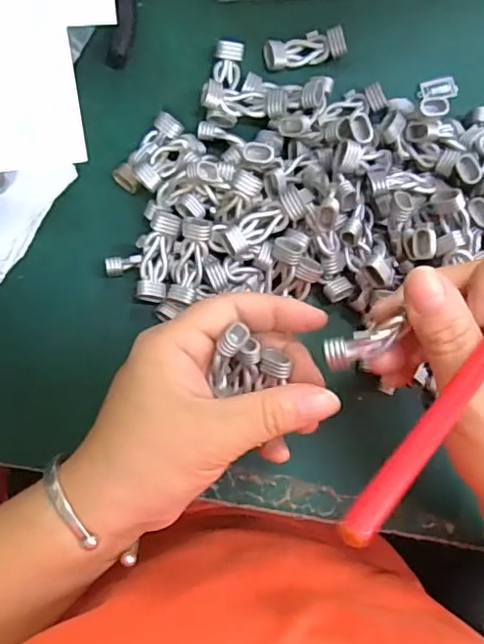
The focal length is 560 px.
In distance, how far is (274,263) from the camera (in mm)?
291

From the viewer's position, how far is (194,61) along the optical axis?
1.043ft

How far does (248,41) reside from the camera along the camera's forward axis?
319mm

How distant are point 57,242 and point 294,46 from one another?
170 millimetres

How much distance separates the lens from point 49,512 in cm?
21.3

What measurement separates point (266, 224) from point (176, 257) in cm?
5.0

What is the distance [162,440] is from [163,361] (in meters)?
0.03

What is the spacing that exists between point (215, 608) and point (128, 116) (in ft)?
0.83

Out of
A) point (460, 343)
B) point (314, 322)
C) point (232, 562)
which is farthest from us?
point (232, 562)

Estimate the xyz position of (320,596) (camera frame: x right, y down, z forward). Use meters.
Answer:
(0.037, 0.131, 0.260)

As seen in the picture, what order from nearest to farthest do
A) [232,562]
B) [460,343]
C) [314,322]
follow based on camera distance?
[460,343]
[314,322]
[232,562]

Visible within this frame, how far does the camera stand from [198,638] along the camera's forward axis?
0.681 feet

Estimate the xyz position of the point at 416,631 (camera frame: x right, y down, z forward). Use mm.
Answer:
(74, 133, 233)

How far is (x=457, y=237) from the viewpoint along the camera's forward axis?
0.952 ft

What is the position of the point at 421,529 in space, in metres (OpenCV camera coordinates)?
(0.100, 0.116, 0.307)

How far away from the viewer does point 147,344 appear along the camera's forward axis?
231 mm

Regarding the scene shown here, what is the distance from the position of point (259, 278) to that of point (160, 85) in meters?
0.12

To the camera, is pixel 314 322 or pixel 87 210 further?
pixel 87 210

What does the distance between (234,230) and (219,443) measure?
112mm

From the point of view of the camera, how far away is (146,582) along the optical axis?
0.25m

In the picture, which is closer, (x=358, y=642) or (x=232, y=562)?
(x=358, y=642)

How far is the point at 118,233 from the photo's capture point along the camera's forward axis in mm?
303
